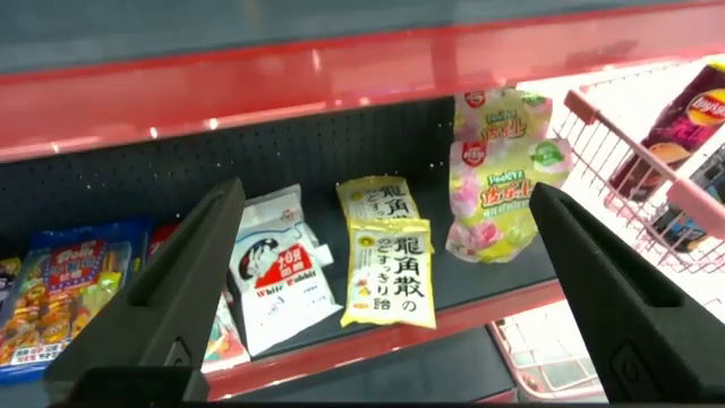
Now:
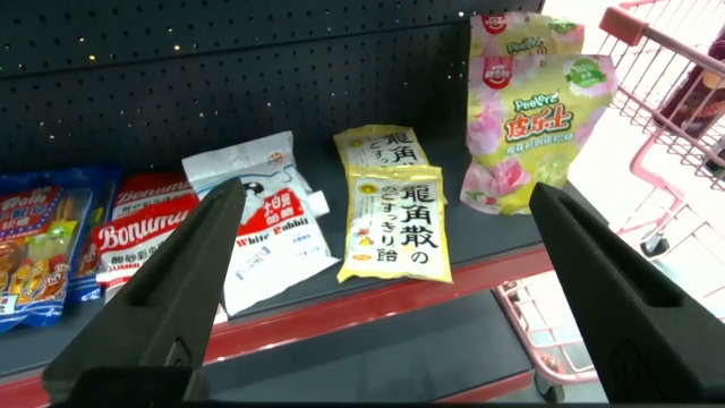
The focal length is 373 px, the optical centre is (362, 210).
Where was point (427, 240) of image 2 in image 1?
[416, 290]
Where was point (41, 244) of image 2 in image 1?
[93, 294]
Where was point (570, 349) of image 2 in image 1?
[548, 369]
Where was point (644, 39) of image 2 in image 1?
[597, 121]
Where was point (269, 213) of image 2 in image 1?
[282, 267]
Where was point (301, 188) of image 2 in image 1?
[310, 243]
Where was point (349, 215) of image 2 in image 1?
[350, 266]
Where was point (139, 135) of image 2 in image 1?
[170, 193]
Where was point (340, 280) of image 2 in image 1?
[343, 325]
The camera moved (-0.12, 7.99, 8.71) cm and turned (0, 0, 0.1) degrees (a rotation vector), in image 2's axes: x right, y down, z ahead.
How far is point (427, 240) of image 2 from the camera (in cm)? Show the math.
Same point in image 1: (416, 290)
Lens distortion: small
With the camera's turn undone = (416, 290) rotated by (0, 0, -0.1) degrees = (416, 290)
Parallax in y = 290 - 240 = 50 px
Pixels from centre = 290 - 210 = 80 px
Depth = (focal length * move down - pixels from centre * move ahead) / parallax = (373 * 7.99 - 80 * 8.71) / 50 = (2980.27 - 696.8) / 50 = 2283.47 / 50 = 45.7 cm
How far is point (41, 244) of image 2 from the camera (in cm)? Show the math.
Same point in image 1: (93, 294)
Lens distortion: small
With the camera's turn undone = (93, 294) rotated by (0, 0, -0.1) degrees = (93, 294)
Parallax in x = 93 - 41 = 52 px
Pixels from centre = 93 - 362 = -269 px
Depth = (focal length * move right - pixels from centre * move ahead) / parallax = (373 * (-0.12) - (-269) * 8.71) / 52 = (-44.76 - (-2342.99)) / 52 = 2298.23 / 52 = 44.2 cm
